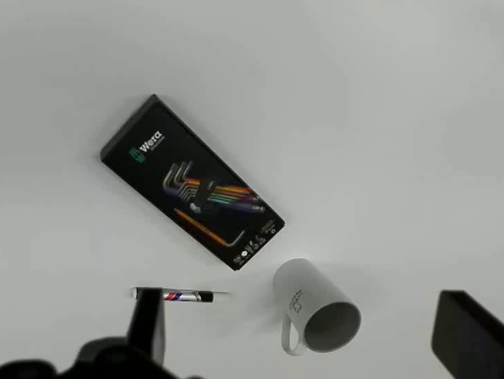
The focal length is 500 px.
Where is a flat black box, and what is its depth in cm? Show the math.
Pixel: (191, 181)
Endpoints: (165, 214), (219, 158)
Size in the image = sqrt((219 - 165)**2 + (214 - 158)**2) = 78 px
Actual size ~ 9.6 cm
Distance from the camera = focal length * actual size / size in the image = 500 * 9.6 / 78 = 61.5 cm
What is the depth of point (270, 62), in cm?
60.6
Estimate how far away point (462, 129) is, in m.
0.723
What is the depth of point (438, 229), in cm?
80.2
